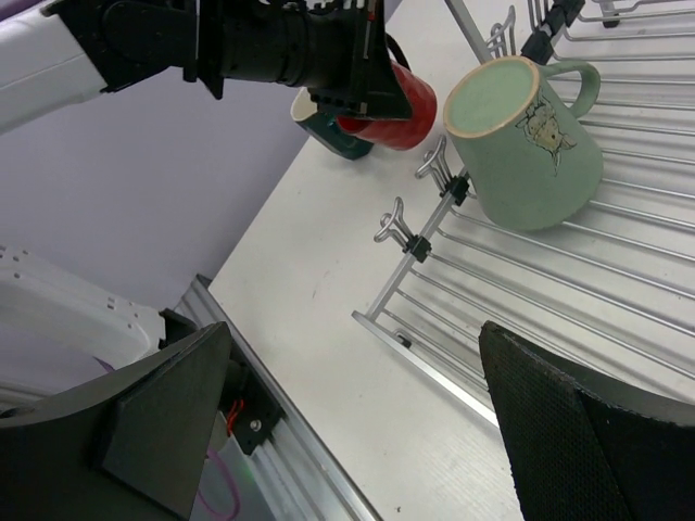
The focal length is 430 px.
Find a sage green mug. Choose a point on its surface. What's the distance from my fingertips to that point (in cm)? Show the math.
Where the fingertips would meet: pixel (352, 318), depth ~ 14.9 cm
Sage green mug: pixel (534, 163), depth ~ 30.4 cm
Ahead = object depth - fingertip depth = 30.4 - 14.9 = 15.5 cm
Right of the fingertips ~ 12.9 cm
Down from the fingertips ~ -9.2 cm
Total distance = sqrt(ahead**2 + right**2 + down**2) = sqrt(15.5**2 + 12.9**2 + (-9.2)**2) = 22.2 cm
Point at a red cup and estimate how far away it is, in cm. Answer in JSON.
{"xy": [396, 135], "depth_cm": 47.3}
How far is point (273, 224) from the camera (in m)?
0.724
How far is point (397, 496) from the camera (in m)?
0.381
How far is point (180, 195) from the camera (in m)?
0.732
